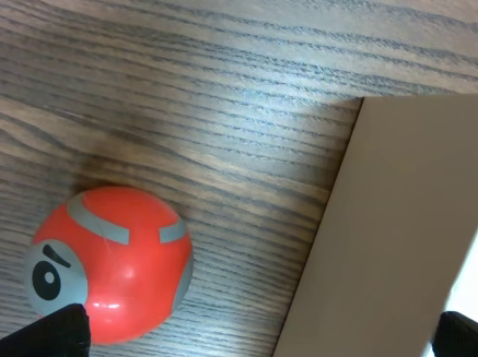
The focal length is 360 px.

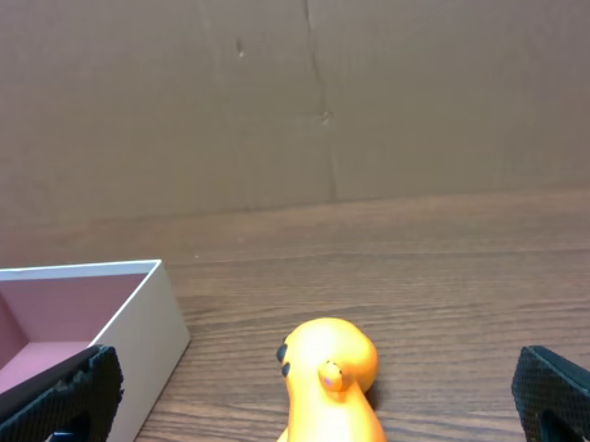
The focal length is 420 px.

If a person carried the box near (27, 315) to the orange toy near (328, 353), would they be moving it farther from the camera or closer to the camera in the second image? Closer.
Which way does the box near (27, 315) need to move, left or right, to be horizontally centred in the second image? Right.
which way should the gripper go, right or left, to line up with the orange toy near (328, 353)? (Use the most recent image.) Right.
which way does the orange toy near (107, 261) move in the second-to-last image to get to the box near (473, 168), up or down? Up.
